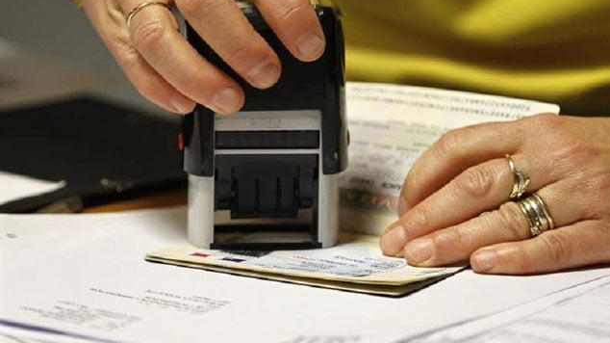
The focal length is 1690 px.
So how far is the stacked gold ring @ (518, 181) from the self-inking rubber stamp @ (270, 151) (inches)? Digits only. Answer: 4.1
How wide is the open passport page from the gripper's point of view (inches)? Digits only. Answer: 5.2
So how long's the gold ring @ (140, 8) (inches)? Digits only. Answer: 0.7
